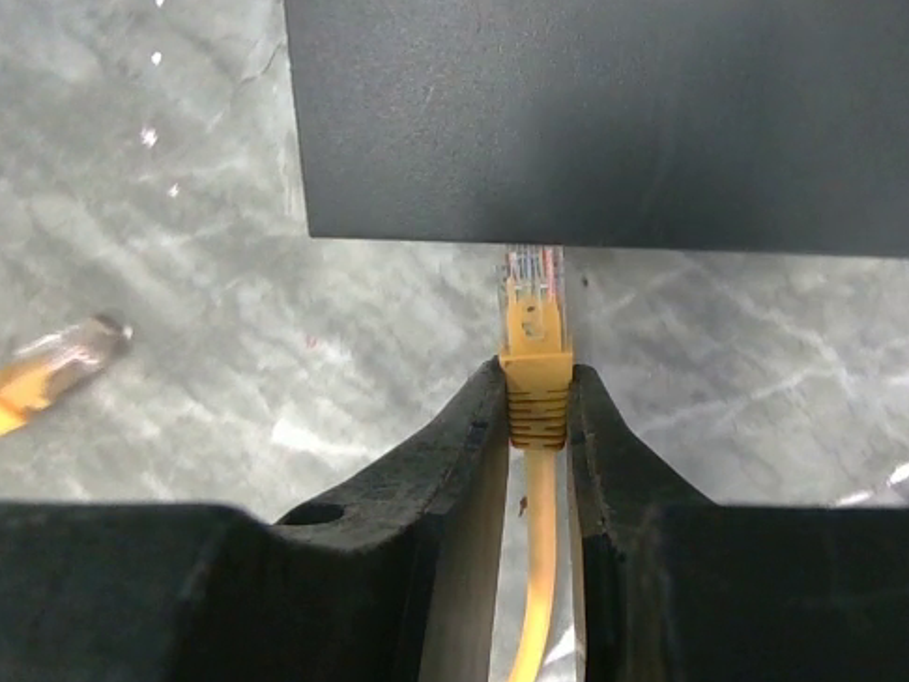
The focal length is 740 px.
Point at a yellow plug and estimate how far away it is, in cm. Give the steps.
Location: (53, 365)
Endpoints: (15, 359), (48, 405)
Size in pixels = √((48 - 15)² + (405 - 359)²) = 57 px
Real size ≈ 1.3 cm
Depth = focal length · real size / size in pixels = 740 · 1.3 / 57 = 16.9 cm
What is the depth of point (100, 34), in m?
0.137
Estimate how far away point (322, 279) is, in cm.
15.1
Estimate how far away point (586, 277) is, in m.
0.146
